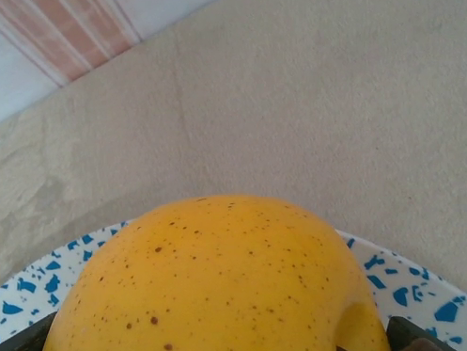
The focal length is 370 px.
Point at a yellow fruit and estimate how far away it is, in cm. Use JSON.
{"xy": [202, 324], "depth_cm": 5.8}
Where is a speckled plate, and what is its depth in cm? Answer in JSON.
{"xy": [407, 291], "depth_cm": 10.9}
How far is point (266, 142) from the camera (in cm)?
14.3
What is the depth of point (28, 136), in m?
0.173
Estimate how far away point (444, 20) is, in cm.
13.8
